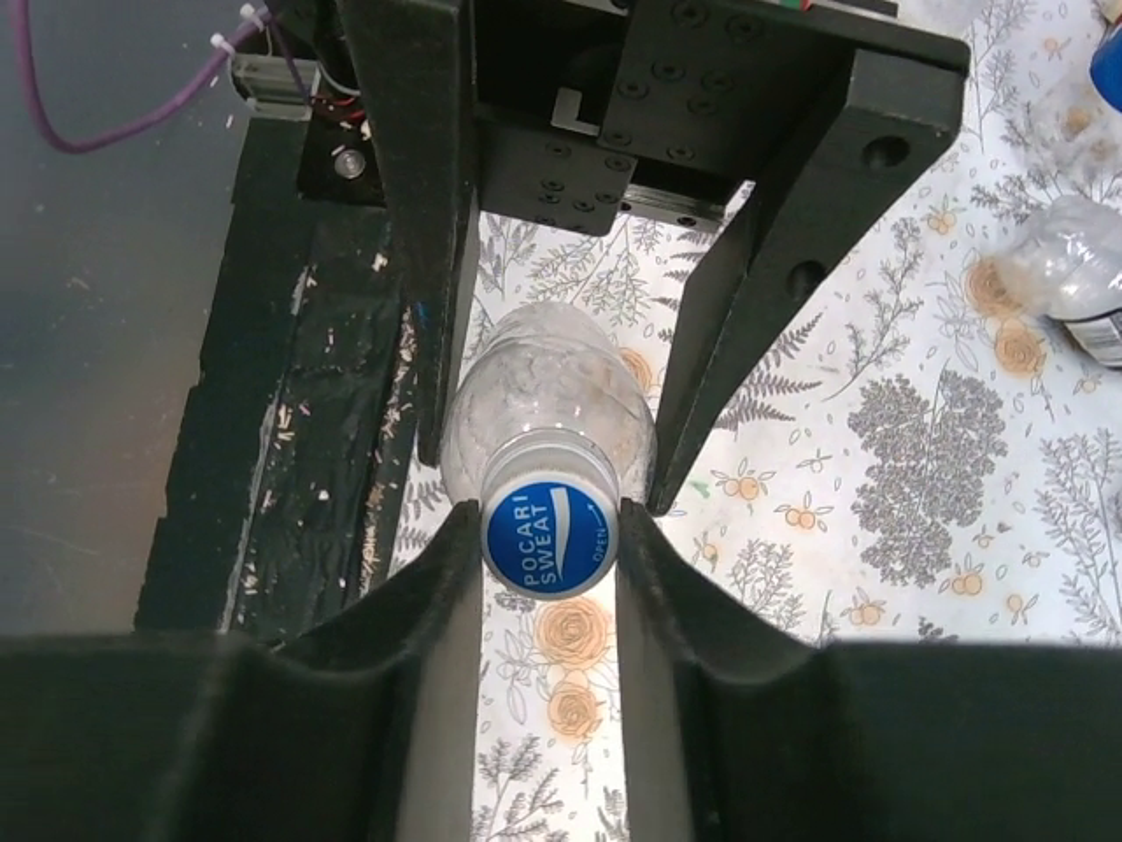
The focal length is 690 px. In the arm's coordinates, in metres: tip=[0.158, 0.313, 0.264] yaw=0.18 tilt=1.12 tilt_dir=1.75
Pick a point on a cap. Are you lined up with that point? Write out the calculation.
Cap: pixel (551, 490)
Going straight down, the gripper lands at: (555, 517)
Gap right in the image ≈ -0.001 m
Gap up in the image ≈ 0.003 m
Image right, in the arm's axes = (cos(yaw), sin(yaw)) = (cos(0.18), sin(0.18)) = (0.984, 0.179)
Image up, in the arm's axes = (-sin(yaw), cos(yaw)) = (-0.179, 0.984)
Move = gap right · image right + gap up · image up = -0.001 · (0.984, 0.179) + 0.003 · (-0.179, 0.984) = (-0.002, 0.003) m
Target = tip + move = (0.158, 0.313) + (-0.002, 0.003) = (0.156, 0.316) m
Length of the move = √((-0.002)² + 0.003²) = 0.004 m
Lined up (within 0.02 m)? 0.004 < 0.02, so yes
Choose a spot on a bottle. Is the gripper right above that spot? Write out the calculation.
Bottle: pixel (547, 442)
Going straight down, the gripper lands at: (555, 517)
Gap right in the image ≈ -0.002 m
Gap up in the image ≈ 0.017 m
Image right, in the arm's axes = (cos(yaw), sin(yaw)) = (cos(0.18), sin(0.18)) = (0.984, 0.179)
Image up, in the arm's axes = (-sin(yaw), cos(yaw)) = (-0.179, 0.984)
Move = gap right · image right + gap up · image up = -0.002 · (0.984, 0.179) + 0.017 · (-0.179, 0.984) = (-0.005, 0.016) m
Target = tip + move = (0.158, 0.313) + (-0.005, 0.016) = (0.153, 0.329) m
Length of the move = √((-0.005)² + 0.016²) = 0.017 m
Lined up (within 0.02 m)? 0.017 < 0.02, so yes
